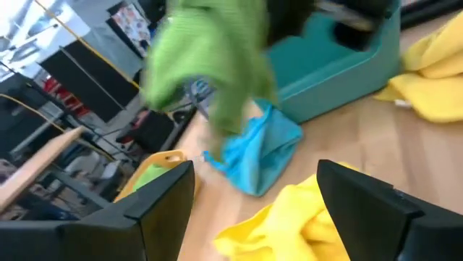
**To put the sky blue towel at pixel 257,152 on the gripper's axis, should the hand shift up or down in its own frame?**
Down

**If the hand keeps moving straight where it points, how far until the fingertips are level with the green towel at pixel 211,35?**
6.7 cm

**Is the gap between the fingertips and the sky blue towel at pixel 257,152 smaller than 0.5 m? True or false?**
True

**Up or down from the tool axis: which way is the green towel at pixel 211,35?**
Up

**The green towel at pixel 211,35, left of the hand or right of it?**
Left

